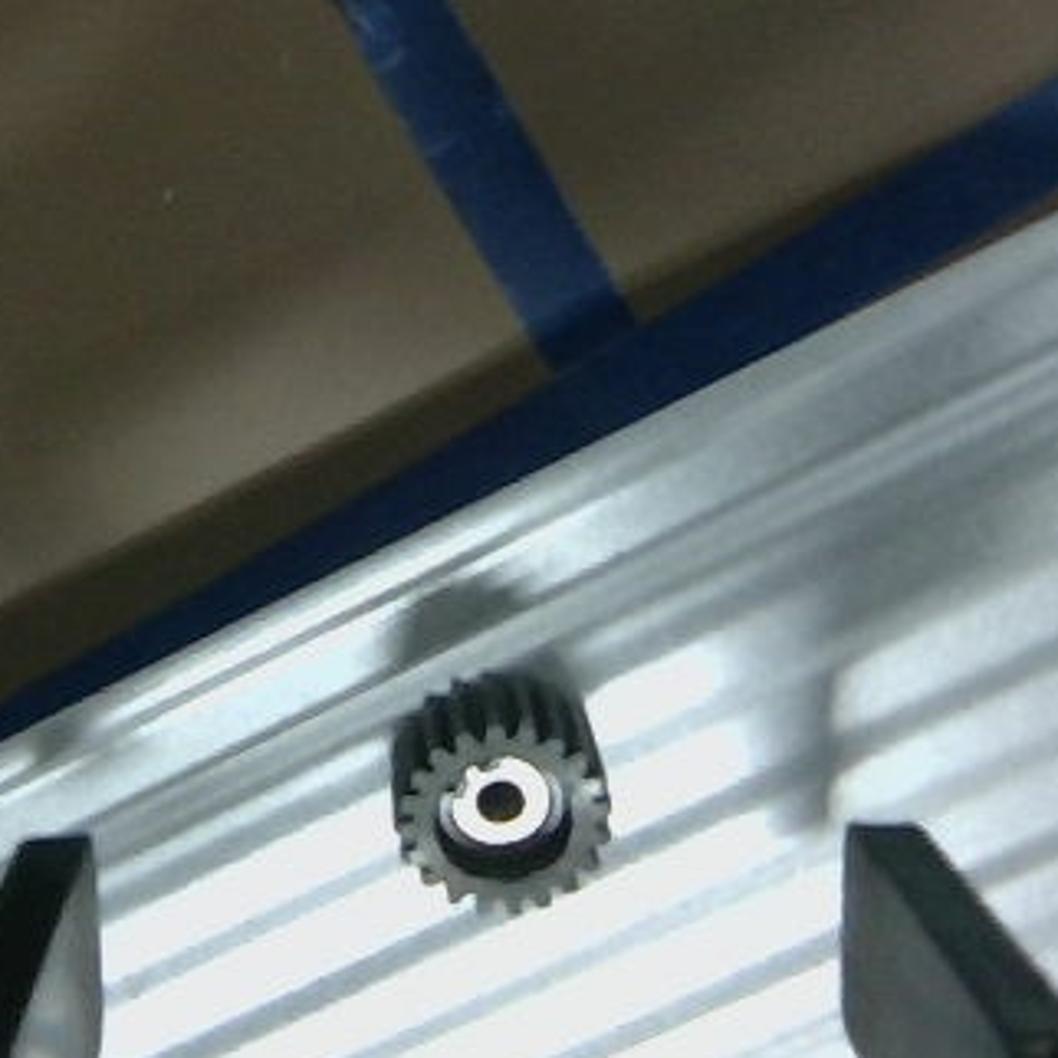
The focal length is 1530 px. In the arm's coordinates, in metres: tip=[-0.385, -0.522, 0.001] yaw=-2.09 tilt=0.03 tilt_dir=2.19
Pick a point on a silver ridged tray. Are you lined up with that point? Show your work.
Silver ridged tray: at (1007, 504)
Where the gripper would land: (462, 877)
Error right in the picture ≈ 0.055 m
Error up in the picture ≈ 0.041 m
Picture right, in the arm's axes = (cos(yaw), sin(yaw)) = (cos(-2.09), sin(-2.09)) = (-0.496, -0.868)
Picture up, in the arm's axes = (-sin(yaw), cos(yaw)) = (0.868, -0.496)
Move = error right × picture right + error up × picture up = 0.055 × (-0.496, -0.868) + 0.041 × (0.868, -0.496) = (0.008, -0.068) m
Target = tip + move = (-0.385, -0.522) + (0.008, -0.068) = (-0.377, -0.590) m
Length of the move = √(0.008² + (-0.068)²) = 0.068 m
Lined up (within 0.02 m)? 0.068 ≥ 0.02, so no
